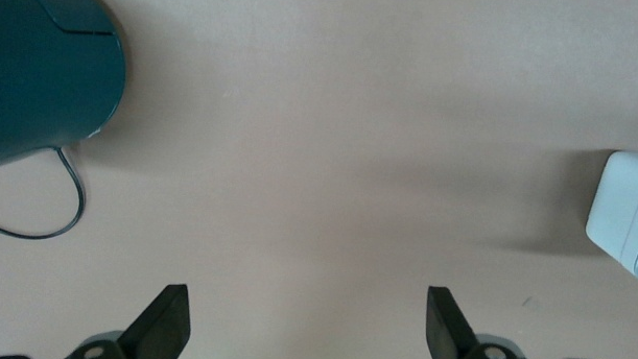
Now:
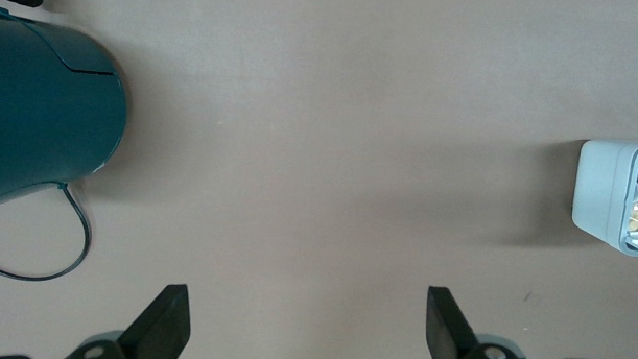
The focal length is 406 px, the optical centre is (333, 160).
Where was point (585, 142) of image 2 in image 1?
[613, 153]
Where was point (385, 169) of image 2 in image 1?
[397, 160]
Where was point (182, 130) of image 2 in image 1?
[184, 100]
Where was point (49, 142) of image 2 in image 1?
[37, 112]
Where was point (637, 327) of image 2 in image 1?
[633, 340]
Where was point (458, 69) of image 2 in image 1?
[488, 61]
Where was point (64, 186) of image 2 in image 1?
[58, 149]
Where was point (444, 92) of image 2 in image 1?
[469, 84]
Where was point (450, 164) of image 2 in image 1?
[466, 161]
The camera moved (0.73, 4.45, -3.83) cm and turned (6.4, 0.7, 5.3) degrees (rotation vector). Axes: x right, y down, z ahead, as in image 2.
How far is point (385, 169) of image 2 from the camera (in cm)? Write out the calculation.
In image 1: (397, 160)
Lens distortion: small
With the camera's turn undone = (397, 160) rotated by (-6.4, -0.7, -5.3) degrees = (394, 200)
Shift in y = 200 - 169 = 31 px
Pixels from centre = 200 - 160 = 40 px
Depth = (focal length × move down - pixels from centre × move ahead) / shift = (406 × 4.45 - 40 × (-3.83)) / 31 = (1806.7 - (-153.2)) / 31 = 1959.9 / 31 = 63.2 cm
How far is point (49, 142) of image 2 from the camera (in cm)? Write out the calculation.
In image 1: (37, 112)
Lens distortion: small
With the camera's turn undone = (37, 112) rotated by (-6.4, -0.7, -5.3) degrees = (29, 185)
Shift in y = 185 - 142 = 43 px
Pixels from centre = 185 - 160 = 25 px
Depth = (focal length × move down - pixels from centre × move ahead) / shift = (406 × 4.45 - 25 × (-3.83)) / 43 = (1806.7 - (-95.75)) / 43 = 1902.45 / 43 = 44.2 cm
